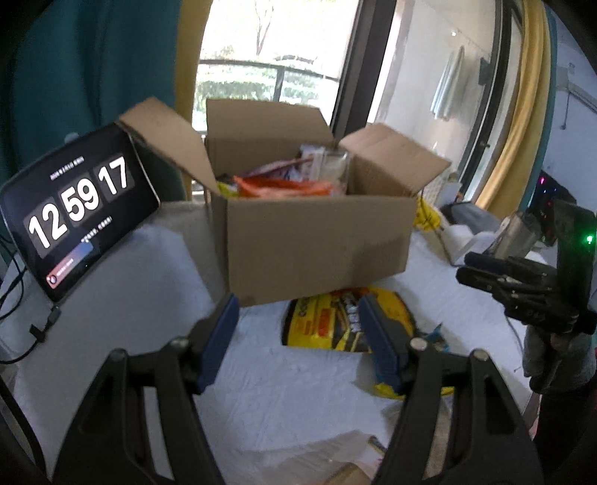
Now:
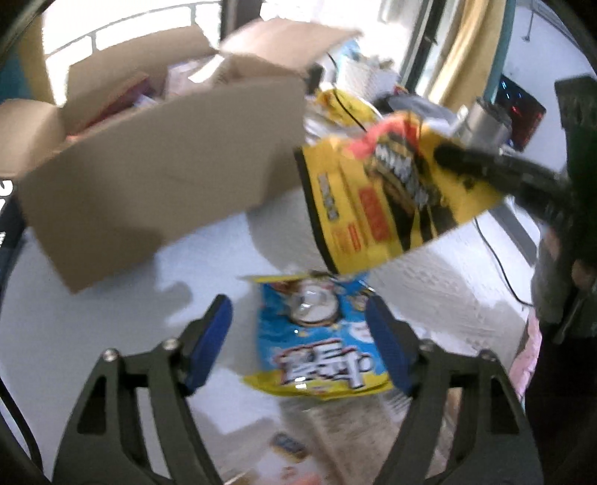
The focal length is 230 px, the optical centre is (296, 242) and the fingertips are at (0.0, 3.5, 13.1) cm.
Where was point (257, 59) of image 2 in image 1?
[379, 169]
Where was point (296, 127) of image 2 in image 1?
[407, 234]
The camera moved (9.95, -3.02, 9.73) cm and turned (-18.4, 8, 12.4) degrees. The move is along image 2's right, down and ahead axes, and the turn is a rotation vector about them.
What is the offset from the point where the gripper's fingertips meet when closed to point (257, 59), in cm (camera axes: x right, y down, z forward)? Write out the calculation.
In image 1: (379, 169)
Lens distortion: too large to triangulate
Estimated depth ≈ 20.9 cm
Right of the camera ≈ -4.7 cm
Down from the camera ≈ -22.0 cm
From the fingertips = (right, down, depth) - fingertips = (-4.7, -22.0, 20.9) - (0.0, 3.5, 13.1) = (-4.7, -25.5, 7.8) cm
Would the fingertips close on that exact spot? no
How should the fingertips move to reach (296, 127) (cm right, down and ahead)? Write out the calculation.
In image 1: (407, 234)
Lens distortion: too large to triangulate
Estimated depth ≈ 19.6 cm
Right of the camera ≈ 0.0 cm
Down from the camera ≈ -10.7 cm
From the fingertips = (right, down, depth) - fingertips = (0.0, -10.7, 19.6) - (0.0, 3.5, 13.1) = (0.0, -14.2, 6.5) cm
Would the fingertips close on that exact spot? no
